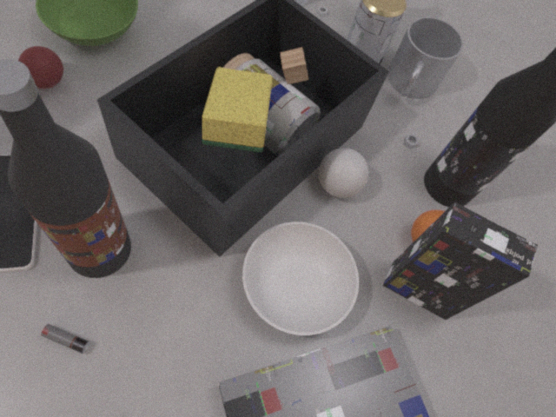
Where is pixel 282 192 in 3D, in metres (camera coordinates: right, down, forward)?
(0.006, -0.021, 0.607)

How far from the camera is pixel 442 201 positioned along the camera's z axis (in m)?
0.660

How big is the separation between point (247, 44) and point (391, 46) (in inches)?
10.73

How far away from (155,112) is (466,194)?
430 millimetres

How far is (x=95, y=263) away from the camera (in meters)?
0.513

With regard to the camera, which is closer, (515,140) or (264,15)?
(515,140)

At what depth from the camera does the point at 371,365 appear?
0.521m

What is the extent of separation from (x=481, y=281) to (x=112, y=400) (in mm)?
407

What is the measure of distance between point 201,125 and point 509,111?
1.298ft

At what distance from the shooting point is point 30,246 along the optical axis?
0.551 meters

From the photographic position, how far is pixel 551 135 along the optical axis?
0.755 meters

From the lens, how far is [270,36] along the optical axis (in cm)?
70.6

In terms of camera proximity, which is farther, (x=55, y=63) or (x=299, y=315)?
(x=55, y=63)

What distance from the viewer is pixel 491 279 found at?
0.468m

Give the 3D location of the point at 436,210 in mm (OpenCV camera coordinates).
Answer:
(205, 3, 602)

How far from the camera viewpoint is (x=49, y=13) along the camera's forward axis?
69.3 cm

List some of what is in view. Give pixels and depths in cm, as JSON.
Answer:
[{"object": "mug", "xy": [420, 63], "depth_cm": 67.8}]

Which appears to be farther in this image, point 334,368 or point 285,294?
point 285,294
